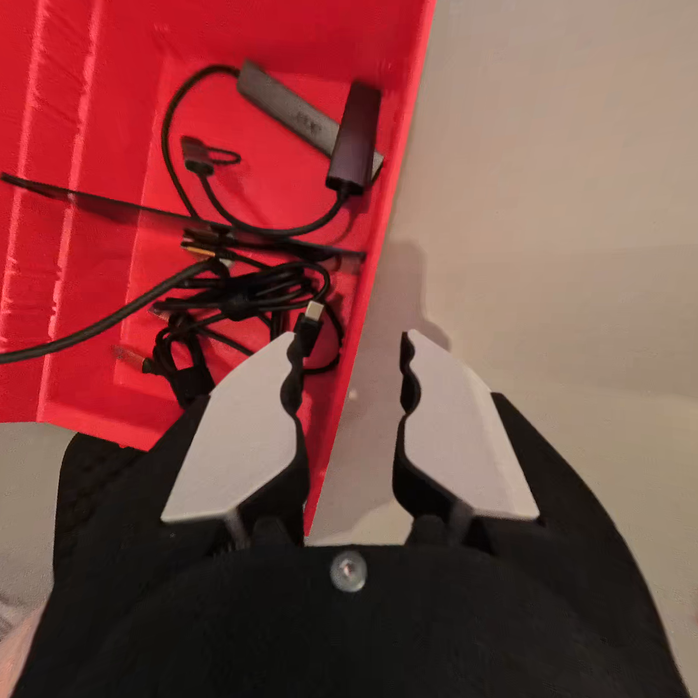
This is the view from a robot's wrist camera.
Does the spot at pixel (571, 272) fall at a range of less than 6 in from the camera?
No
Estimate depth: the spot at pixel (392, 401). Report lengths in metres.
0.24 m
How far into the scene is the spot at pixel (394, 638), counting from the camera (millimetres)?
43 mm
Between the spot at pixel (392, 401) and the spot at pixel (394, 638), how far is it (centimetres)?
20 cm
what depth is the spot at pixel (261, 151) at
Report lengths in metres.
0.24 m
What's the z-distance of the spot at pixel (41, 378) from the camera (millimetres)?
214 mm
